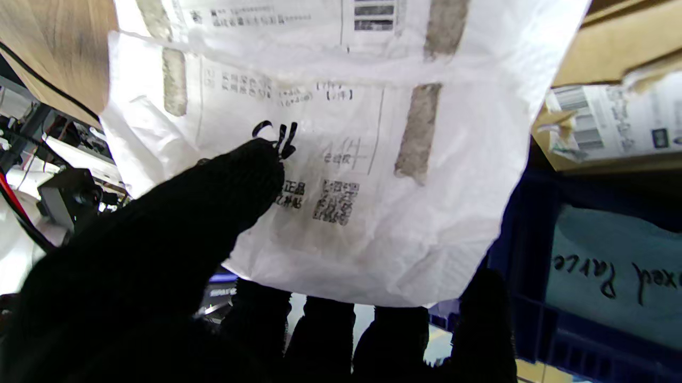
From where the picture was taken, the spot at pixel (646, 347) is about 0.189 m away.
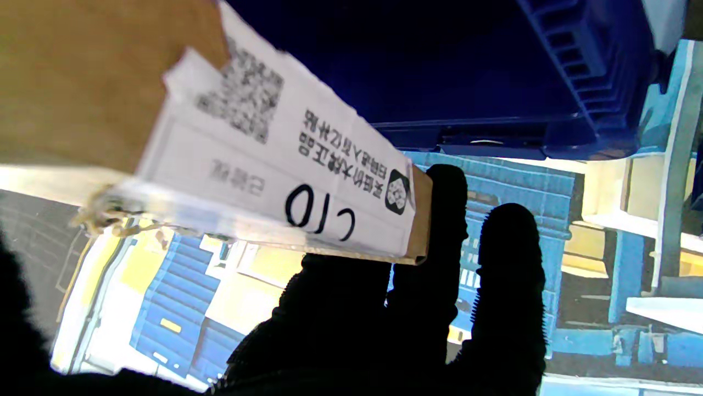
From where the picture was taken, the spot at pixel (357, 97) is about 0.287 m away.
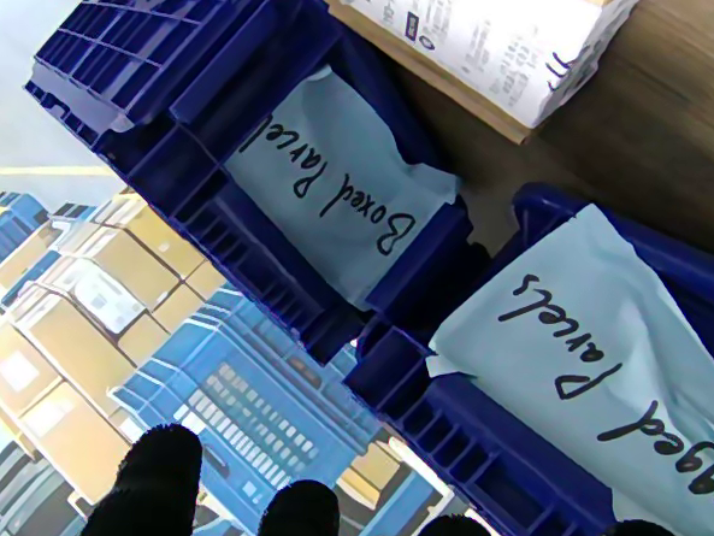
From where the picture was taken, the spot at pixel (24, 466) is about 0.523 m away.
